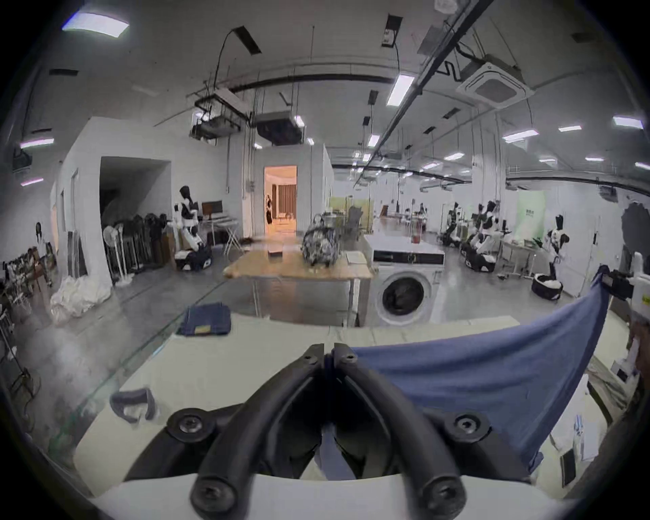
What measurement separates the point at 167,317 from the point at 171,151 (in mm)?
3980

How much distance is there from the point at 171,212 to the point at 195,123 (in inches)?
105.00

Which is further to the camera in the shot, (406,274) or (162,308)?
(162,308)

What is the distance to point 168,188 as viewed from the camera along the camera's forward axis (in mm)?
3338

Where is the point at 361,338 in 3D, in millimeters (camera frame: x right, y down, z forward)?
(170, 361, 844)

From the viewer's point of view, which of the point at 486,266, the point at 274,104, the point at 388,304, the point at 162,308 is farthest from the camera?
the point at 274,104

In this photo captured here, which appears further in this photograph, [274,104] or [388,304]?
[274,104]

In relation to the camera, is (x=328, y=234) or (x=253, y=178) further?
(x=253, y=178)

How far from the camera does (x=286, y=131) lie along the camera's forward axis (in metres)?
4.54

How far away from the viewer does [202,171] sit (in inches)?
170.32

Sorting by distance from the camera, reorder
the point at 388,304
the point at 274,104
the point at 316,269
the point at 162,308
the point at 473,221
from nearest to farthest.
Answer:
the point at 316,269 < the point at 388,304 < the point at 162,308 < the point at 473,221 < the point at 274,104

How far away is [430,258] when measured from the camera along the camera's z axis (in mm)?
1311

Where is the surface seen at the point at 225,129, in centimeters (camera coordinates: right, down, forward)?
(-284.2, -372.1, 418.4)

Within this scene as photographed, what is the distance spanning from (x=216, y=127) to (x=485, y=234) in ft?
23.49

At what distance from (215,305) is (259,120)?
502.6 cm

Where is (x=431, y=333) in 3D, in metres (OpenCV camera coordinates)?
(0.532, 0.366, 0.830)

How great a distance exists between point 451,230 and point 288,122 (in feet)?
20.01

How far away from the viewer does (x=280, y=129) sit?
14.347ft

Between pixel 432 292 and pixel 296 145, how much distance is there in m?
6.01

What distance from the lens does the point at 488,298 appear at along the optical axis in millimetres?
2288

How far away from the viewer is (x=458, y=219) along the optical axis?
558.5 cm

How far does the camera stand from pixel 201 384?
0.49 metres

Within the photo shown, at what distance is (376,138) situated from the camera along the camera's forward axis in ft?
19.06
